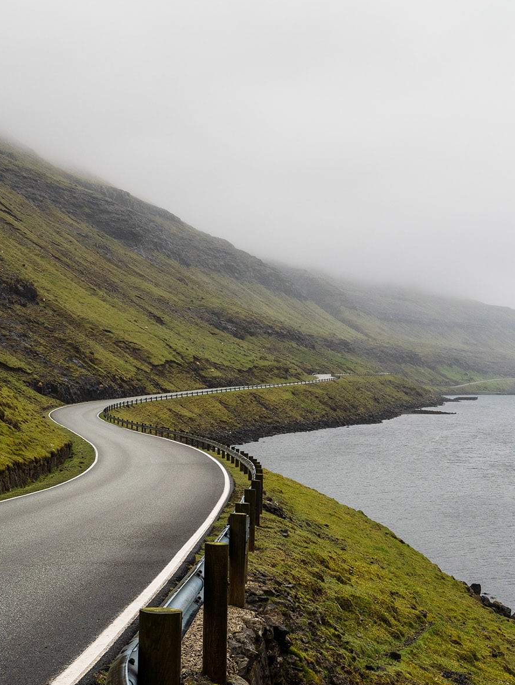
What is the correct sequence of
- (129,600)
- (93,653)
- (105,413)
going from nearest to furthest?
(93,653) → (129,600) → (105,413)

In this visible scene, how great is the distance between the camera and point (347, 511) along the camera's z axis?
105 feet

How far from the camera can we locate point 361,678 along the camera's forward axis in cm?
1065

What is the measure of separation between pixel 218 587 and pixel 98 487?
646 inches

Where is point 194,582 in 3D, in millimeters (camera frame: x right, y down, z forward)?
(-723, 2773, 6552)

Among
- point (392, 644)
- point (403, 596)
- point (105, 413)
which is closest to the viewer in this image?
point (392, 644)

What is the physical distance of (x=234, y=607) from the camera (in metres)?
9.44

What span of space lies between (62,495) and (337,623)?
11293 millimetres

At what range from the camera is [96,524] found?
1499 centimetres

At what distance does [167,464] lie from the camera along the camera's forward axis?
2883 cm

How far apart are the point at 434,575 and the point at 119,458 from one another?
17.1 metres

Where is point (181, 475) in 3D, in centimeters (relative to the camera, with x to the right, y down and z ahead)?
(-342, 600, 2533)

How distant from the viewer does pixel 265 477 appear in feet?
107

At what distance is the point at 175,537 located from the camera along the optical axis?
13.9 metres

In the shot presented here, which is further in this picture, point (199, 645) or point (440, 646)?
point (440, 646)

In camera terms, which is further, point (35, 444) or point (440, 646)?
point (35, 444)

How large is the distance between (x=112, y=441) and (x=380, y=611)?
27.8 meters

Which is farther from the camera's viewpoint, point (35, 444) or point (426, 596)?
point (35, 444)

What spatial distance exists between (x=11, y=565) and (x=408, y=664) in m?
8.87

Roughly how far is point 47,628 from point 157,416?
63.9 metres

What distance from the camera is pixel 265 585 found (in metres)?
11.4

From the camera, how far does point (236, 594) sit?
9.35 m

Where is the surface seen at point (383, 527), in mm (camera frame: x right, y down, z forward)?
(6994, 10262, 31200)
